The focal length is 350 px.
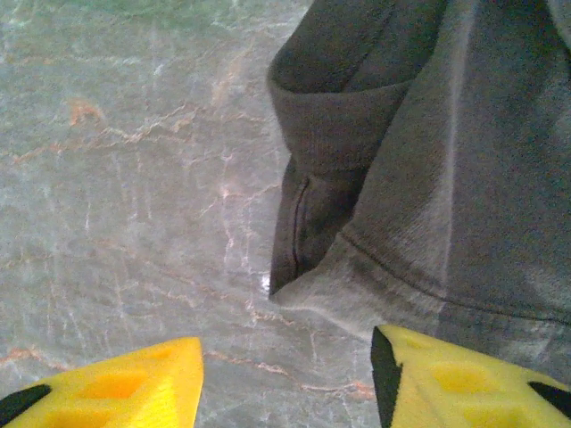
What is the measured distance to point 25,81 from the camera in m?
0.17

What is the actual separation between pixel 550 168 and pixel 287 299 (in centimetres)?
9.5

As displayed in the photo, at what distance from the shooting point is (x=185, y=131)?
5.91 inches

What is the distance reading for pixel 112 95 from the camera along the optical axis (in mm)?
156

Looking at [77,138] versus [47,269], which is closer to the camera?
[77,138]

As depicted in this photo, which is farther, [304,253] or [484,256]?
[304,253]

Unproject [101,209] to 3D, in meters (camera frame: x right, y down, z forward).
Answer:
(-0.089, -0.002, 0.173)

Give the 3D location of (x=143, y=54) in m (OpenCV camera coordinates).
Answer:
(-0.059, -0.068, 0.148)

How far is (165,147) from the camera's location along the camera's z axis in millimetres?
155

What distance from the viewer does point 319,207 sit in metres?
0.13

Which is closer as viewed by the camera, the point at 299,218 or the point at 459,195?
the point at 459,195

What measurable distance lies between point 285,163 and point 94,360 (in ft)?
0.53

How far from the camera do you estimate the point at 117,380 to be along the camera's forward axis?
7.2 cm

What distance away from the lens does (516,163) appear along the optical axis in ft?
0.36

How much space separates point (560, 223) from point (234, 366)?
0.479 feet

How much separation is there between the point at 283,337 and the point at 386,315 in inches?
2.36

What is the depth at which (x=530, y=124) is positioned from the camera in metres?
0.11

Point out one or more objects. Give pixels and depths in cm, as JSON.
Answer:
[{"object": "sleeve", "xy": [343, 134], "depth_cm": 11.9}]
